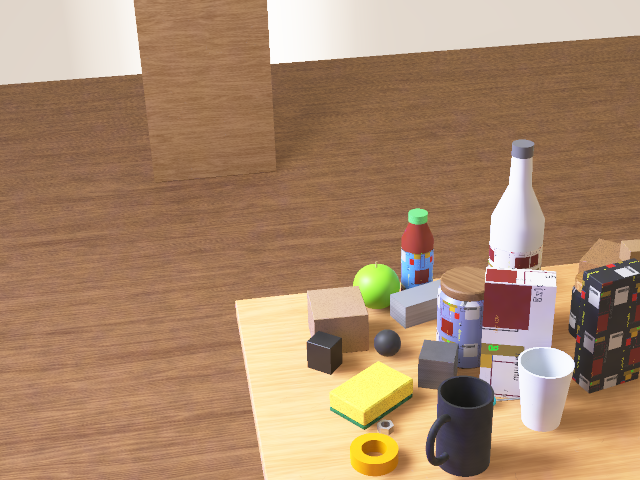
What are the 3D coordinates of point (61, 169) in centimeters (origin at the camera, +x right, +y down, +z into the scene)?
(-118.2, -32.2, 446.8)

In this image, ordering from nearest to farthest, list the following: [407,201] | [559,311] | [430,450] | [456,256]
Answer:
[430,450]
[559,311]
[456,256]
[407,201]

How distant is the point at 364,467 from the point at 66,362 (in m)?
2.06

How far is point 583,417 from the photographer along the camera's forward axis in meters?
1.29

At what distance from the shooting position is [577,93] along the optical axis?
5186mm

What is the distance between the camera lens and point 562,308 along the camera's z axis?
1.53 metres

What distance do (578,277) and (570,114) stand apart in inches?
143.88

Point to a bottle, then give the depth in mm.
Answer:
(416, 251), 1524 mm

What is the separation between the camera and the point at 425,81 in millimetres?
5439

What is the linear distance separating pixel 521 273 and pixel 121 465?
1671 mm

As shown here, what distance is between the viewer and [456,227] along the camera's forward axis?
3.83 m

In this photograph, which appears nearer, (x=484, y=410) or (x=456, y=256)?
(x=484, y=410)

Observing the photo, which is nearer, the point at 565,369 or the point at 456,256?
the point at 565,369

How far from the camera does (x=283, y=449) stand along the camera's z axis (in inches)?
49.26

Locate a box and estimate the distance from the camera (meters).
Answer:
[608,327], 1.295 meters

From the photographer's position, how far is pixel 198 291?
3445 millimetres

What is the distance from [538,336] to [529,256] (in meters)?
0.15

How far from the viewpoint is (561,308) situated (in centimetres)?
153.5

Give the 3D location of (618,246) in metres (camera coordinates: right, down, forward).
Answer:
(0.495, 0.011, 1.620)
